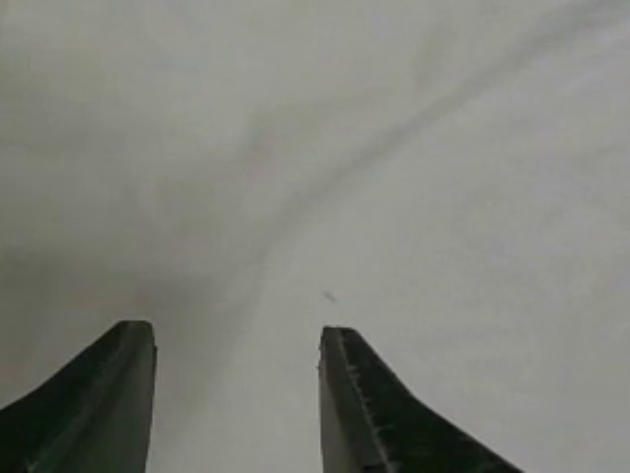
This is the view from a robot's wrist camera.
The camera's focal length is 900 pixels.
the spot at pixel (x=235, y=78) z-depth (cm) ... 20.4
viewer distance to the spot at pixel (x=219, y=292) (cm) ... 22.0
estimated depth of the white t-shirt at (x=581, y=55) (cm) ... 23.4
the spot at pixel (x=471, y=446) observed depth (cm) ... 9.5
